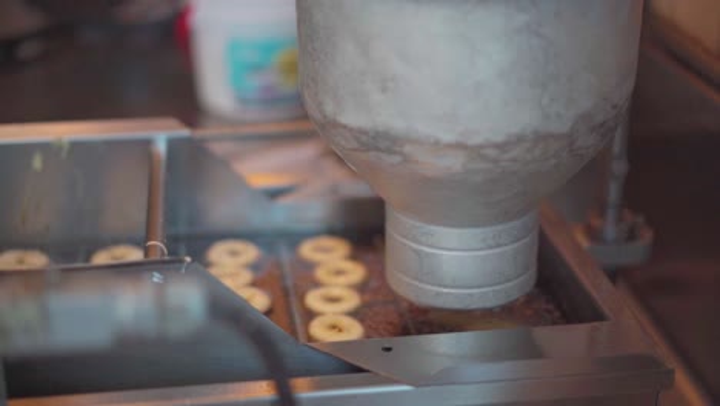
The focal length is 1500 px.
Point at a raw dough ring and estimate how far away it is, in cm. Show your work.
Pixel: (336, 328)
Edges: (308, 328), (363, 328)
Apparent size = 363 − 308 = 55 px
Real size ≈ 4.4 cm
Depth = focal length × real size / apparent size = 1500 × 4.4 / 55 = 120.0 cm
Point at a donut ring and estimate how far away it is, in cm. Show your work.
Pixel: (333, 300)
Edges: (305, 300), (359, 300)
Apparent size = 359 − 305 = 54 px
Real size ≈ 4.5 cm
Depth = focal length × real size / apparent size = 1500 × 4.5 / 54 = 125.0 cm
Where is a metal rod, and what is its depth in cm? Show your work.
Pixel: (616, 185)
Edges: (610, 242), (625, 116)
Apparent size = √((625 − 610)² + (242 − 116)²) = 127 px
Real size ≈ 11.1 cm
Depth = focal length × real size / apparent size = 1500 × 11.1 / 127 = 131.1 cm
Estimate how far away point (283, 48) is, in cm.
164.1
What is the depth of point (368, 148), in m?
1.07
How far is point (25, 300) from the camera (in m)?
1.00
